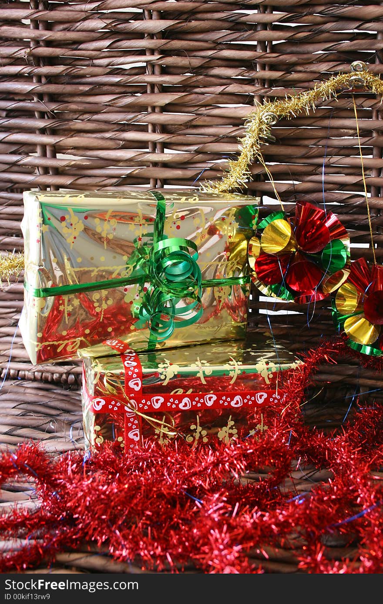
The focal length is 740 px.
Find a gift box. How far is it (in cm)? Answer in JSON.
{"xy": [133, 270], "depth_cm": 73.7}
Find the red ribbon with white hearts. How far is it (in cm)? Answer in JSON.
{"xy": [166, 399], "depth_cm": 70.9}
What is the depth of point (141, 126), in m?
0.844
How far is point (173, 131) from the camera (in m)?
0.834
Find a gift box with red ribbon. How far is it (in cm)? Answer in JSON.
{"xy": [182, 390], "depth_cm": 71.2}
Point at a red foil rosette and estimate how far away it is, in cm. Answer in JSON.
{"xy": [300, 255], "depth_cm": 74.9}
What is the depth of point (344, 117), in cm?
81.2
